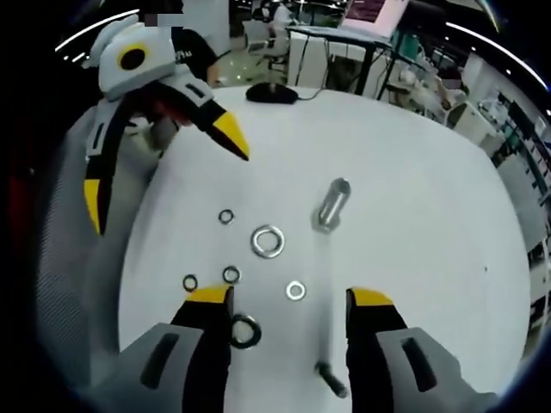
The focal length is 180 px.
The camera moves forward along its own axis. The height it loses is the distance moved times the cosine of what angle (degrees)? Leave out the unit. 31
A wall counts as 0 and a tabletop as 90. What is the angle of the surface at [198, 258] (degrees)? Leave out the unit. 90
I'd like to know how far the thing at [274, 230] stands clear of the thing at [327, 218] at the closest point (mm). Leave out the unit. 34
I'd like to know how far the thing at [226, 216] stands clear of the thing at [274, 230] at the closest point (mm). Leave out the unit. 29
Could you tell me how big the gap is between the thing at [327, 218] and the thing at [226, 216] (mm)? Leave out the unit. 88
